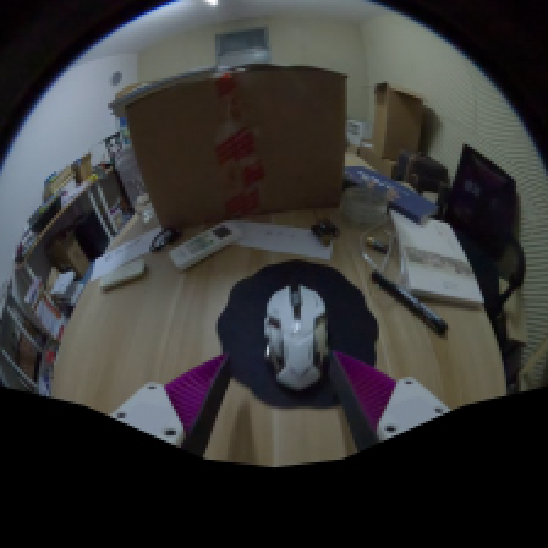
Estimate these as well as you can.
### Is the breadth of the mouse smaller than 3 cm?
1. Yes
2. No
2

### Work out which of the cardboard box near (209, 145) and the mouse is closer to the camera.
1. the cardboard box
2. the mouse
2

